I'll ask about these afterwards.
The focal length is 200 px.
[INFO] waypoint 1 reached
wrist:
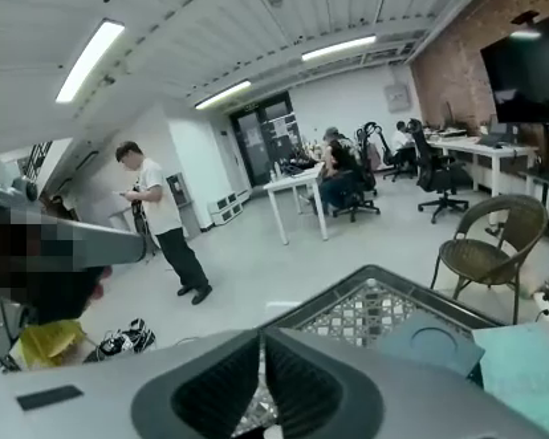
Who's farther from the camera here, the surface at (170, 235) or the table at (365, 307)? The surface at (170, 235) is the more distant one.
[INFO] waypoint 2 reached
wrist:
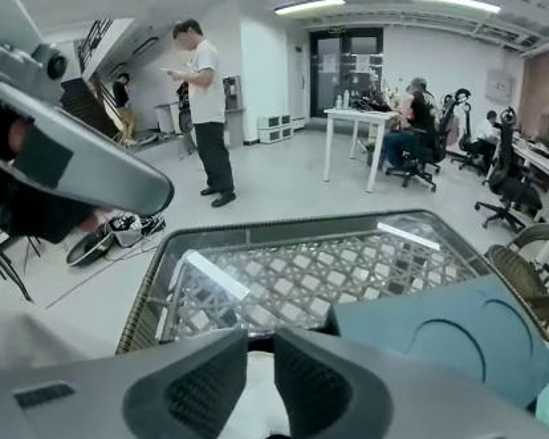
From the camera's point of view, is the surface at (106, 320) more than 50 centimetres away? Yes.
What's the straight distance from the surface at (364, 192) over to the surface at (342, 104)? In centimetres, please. They're about 100 centimetres apart.
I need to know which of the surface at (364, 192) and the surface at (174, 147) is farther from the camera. I'd go with the surface at (174, 147).
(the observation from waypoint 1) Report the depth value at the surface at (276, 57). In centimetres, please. Maybe 328 centimetres.
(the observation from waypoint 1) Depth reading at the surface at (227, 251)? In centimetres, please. 281 centimetres from the camera.
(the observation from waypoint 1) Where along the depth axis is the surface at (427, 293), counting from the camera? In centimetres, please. About 44 centimetres.
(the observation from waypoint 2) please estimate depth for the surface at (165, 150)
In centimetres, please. Around 338 centimetres.
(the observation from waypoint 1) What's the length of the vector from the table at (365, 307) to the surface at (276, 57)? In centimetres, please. Looks like 433 centimetres.
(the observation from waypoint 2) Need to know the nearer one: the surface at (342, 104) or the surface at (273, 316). The surface at (273, 316) sits closer.
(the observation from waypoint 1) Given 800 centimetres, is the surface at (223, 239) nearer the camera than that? Yes.
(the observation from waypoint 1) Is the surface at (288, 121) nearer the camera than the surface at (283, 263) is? No.
